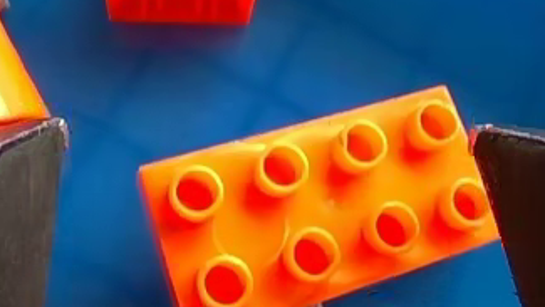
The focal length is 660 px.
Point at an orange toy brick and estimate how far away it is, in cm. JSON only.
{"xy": [275, 222], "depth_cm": 11.3}
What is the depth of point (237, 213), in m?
0.11
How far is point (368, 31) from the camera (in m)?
0.15
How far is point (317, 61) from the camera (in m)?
0.15
